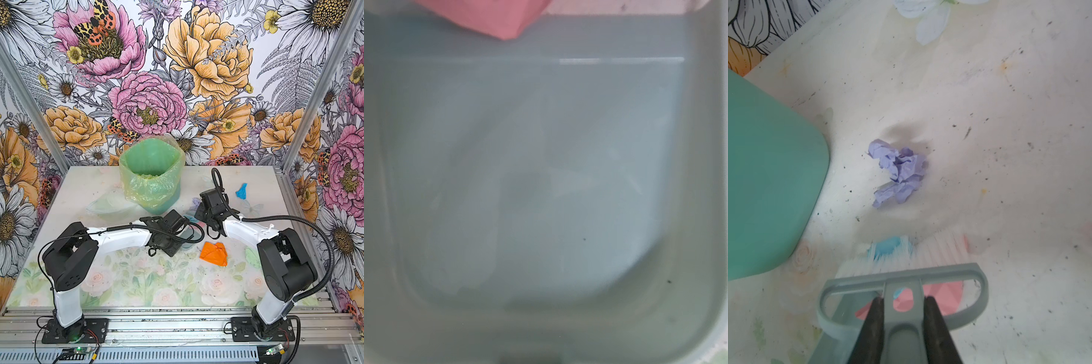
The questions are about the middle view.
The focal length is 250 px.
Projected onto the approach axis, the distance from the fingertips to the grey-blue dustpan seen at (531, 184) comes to 29 millimetres.
